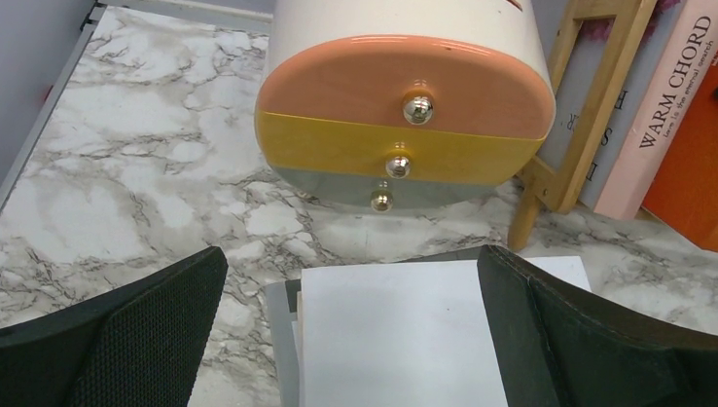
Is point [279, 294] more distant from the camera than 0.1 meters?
Yes
